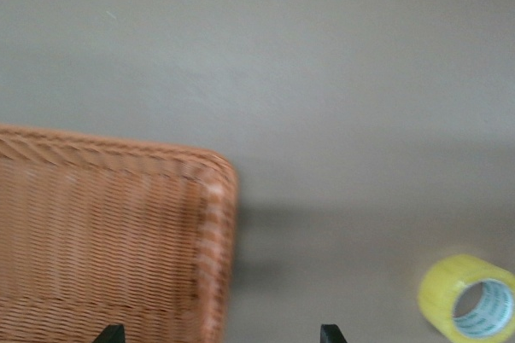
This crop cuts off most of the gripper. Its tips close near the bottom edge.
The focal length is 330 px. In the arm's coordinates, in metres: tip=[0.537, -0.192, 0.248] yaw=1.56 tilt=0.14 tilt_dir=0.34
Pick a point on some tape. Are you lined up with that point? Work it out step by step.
Tape: pixel (487, 326)
Where the gripper would land: (225, 228)
Offset right in the picture: about 0.331 m
Offset up in the picture: about -0.149 m
Picture right, in the arm's axes = (cos(yaw), sin(yaw)) = (cos(1.56), sin(1.56)) = (0.011, 1.000)
Picture up, in the arm's axes = (-sin(yaw), cos(yaw)) = (-1.000, 0.011)
Move = offset right * picture right + offset up * picture up = 0.331 * (0.011, 1.000) + (-0.149) * (-1.000, 0.011) = (0.153, 0.329) m
Target = tip + move = (0.537, -0.192) + (0.153, 0.329) = (0.690, 0.137) m
Length of the move = sqrt(0.153^2 + 0.329^2) = 0.363 m
Lined up (within 0.02 m)? 0.363 >= 0.02, so no
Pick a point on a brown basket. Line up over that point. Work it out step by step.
Brown basket: pixel (98, 232)
Where the gripper would land: (225, 228)
Offset right in the picture: about -0.154 m
Offset up in the picture: about -0.018 m
Picture right, in the arm's axes = (cos(yaw), sin(yaw)) = (cos(1.56), sin(1.56)) = (0.011, 1.000)
Picture up, in the arm's axes = (-sin(yaw), cos(yaw)) = (-1.000, 0.011)
Move = offset right * picture right + offset up * picture up = -0.154 * (0.011, 1.000) + (-0.018) * (-1.000, 0.011) = (0.016, -0.154) m
Target = tip + move = (0.537, -0.192) + (0.016, -0.154) = (0.553, -0.346) m
Length of the move = sqrt(0.016^2 + (-0.154)^2) = 0.155 m
Already lined up (within 0.02 m)? 0.155 >= 0.02, so no
